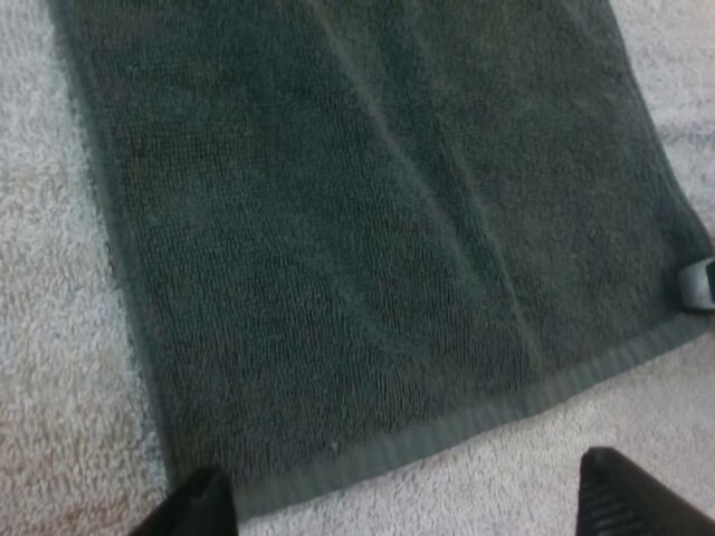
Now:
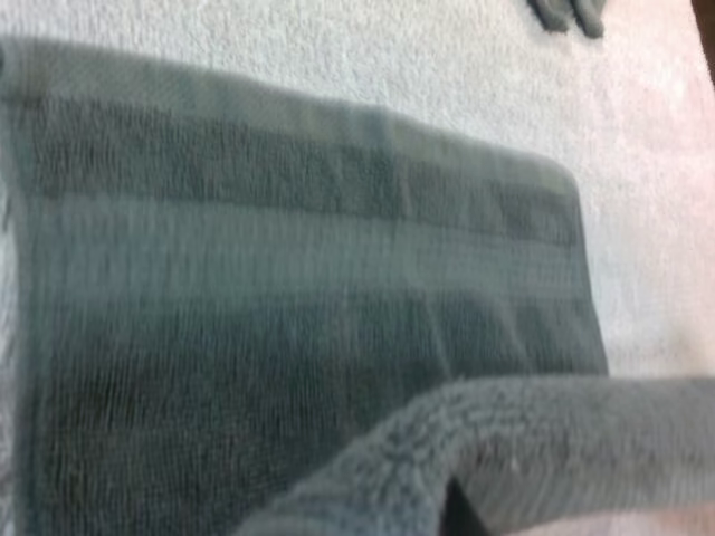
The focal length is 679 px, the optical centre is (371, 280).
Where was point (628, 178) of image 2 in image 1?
out of view
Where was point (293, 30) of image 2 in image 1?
out of view
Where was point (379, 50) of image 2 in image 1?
out of view
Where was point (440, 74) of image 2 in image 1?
out of view
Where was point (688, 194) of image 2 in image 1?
out of view
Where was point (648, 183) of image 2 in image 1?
out of view
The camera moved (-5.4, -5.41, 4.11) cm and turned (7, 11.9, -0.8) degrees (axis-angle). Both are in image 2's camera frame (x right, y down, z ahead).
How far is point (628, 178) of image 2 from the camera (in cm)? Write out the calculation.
Same point in image 1: out of view, so can't triangulate
Estimated depth: about 39.1 cm
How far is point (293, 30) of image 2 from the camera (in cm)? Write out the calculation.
Same point in image 1: out of view, so can't triangulate
Estimated depth: about 23.7 cm
